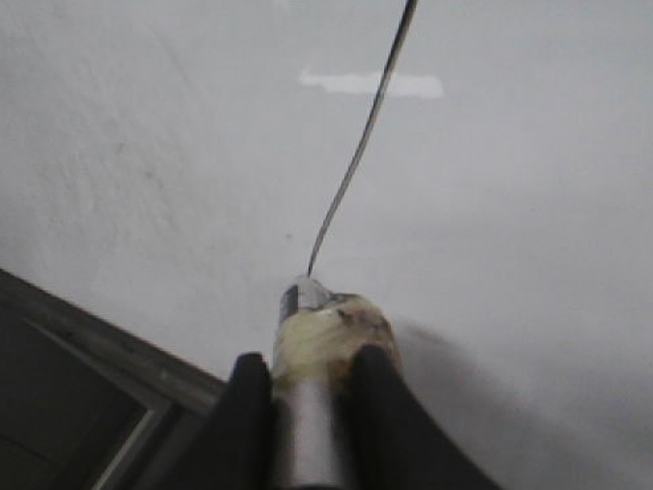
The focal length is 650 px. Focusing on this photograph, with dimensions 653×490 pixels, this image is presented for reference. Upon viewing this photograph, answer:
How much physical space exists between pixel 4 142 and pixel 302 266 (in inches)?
7.90

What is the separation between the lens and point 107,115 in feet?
0.880

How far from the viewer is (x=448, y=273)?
180mm

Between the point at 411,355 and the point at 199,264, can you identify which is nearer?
the point at 411,355

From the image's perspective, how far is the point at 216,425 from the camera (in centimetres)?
8.7

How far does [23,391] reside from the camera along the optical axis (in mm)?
1131

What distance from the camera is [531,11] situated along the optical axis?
149 mm

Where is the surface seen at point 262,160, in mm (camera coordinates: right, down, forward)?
(-21, -28, 217)

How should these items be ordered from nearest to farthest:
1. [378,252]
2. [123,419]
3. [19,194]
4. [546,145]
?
[546,145], [378,252], [19,194], [123,419]

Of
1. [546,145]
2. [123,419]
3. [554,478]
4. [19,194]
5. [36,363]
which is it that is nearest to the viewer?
[546,145]

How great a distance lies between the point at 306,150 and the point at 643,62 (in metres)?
0.098

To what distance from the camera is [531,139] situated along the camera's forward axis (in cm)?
15.5

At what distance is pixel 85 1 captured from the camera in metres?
0.258

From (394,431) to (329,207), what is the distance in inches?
4.83

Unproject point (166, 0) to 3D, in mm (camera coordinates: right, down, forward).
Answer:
(-57, -87, 229)

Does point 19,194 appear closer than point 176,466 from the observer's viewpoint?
No

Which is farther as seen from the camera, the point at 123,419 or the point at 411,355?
the point at 123,419

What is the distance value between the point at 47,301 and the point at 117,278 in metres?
0.069

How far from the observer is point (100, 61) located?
0.859 feet

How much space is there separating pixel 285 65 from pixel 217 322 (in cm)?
10.6

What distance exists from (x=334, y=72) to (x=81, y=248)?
0.177m

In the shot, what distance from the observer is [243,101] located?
0.216m

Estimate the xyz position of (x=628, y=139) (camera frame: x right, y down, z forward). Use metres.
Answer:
(0.065, -0.023, 0.142)
